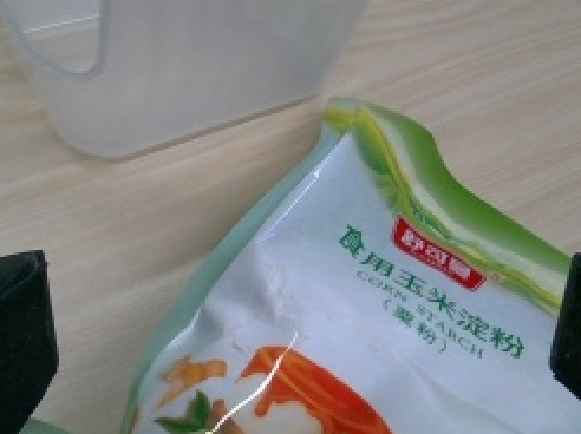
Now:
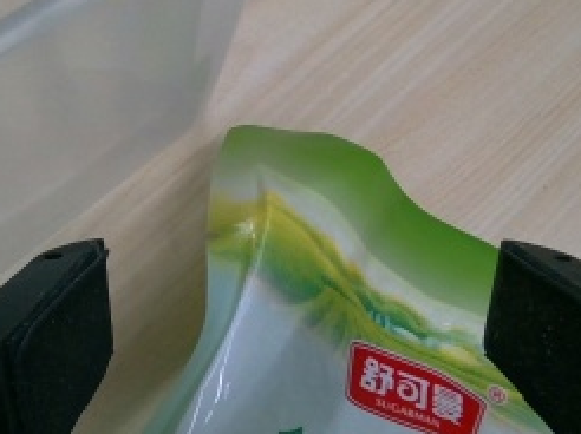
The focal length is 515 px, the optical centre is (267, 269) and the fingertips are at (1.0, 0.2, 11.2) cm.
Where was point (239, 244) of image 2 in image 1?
[341, 124]
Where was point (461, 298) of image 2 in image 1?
[478, 229]
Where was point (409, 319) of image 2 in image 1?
[439, 226]
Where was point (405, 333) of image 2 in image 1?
[434, 231]
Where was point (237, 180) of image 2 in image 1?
[344, 102]
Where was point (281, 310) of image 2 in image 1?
[359, 164]
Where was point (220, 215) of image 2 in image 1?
[331, 112]
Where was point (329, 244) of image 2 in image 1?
[393, 153]
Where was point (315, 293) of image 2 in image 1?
[381, 171]
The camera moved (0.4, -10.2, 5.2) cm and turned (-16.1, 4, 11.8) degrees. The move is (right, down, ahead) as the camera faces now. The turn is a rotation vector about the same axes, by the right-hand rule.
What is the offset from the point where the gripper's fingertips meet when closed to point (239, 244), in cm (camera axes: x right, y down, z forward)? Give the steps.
Match in image 1: (341, 124)
Lens distortion: small
Corrected for the turn = (341, 124) rotated by (16.1, -4, -11.8) degrees = (261, -59)
Shift in y = -59 - 244 = -303 px
Pixels from centre = -59 - 269 = -328 px
Depth = (focal length * move down - pixels from centre * move ahead) / shift = (515 * (-10.2) - (-328) * 5.2) / (-303) = (-5253 - (-1705.6)) / (-303) = -3547.4 / (-303) = 11.7 cm
Right of the camera = (x - centre x) * depth / focal length = (239 - 267) * 11.7 / 515 = -0.6 cm
Down from the camera = (y - centre y) * depth / focal length = (244 - 269) * 11.7 / 515 = -0.6 cm
Offset = (right, down, depth) - fingertips = (-0.6, -0.6, 11.7) - (1.0, 0.2, 11.2) = (-1.6, -0.8, 0.5) cm
Between the fingers? maybe
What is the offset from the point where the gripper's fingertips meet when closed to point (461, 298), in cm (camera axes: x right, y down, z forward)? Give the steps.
Match in image 1: (478, 229)
Lens distortion: small
Corrected for the turn = (478, 229) rotated by (16.1, -4, -11.8) degrees = (423, 38)
Shift in y = 38 - 298 = -260 px
Pixels from centre = 38 - 269 = -231 px
Depth = (focal length * move down - pixels from centre * move ahead) / shift = (515 * (-10.2) - (-231) * 5.2) / (-260) = (-5253 - (-1201.2)) / (-260) = -4051.8 / (-260) = 15.6 cm
Right of the camera = (x - centre x) * depth / focal length = (461 - 267) * 15.6 / 515 = 5.9 cm
Down from the camera = (y - centre y) * depth / focal length = (298 - 269) * 15.6 / 515 = 0.9 cm
Offset = (right, down, depth) - fingertips = (5.9, 0.9, 15.6) - (1.0, 0.2, 11.2) = (4.9, 0.7, 4.4) cm
Between the fingers? no
